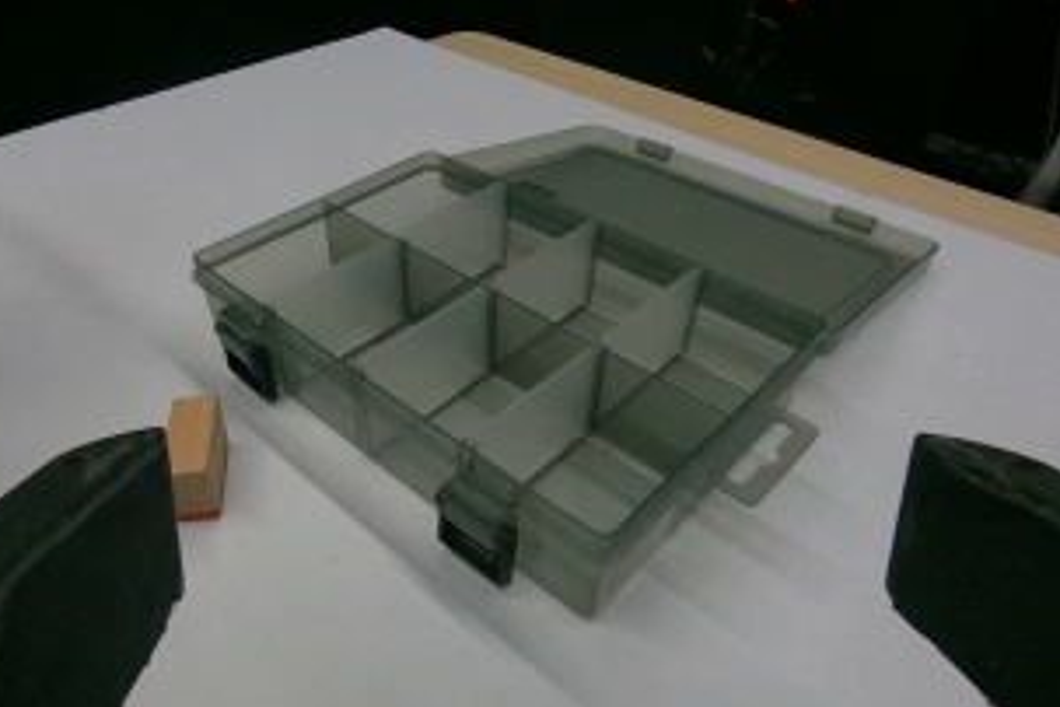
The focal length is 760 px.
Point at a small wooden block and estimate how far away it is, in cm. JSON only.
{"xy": [194, 421], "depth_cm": 24.7}
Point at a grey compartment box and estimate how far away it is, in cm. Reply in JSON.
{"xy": [662, 271], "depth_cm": 29.5}
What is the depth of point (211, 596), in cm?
22.7
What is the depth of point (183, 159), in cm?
44.2
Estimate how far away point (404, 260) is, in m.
0.302
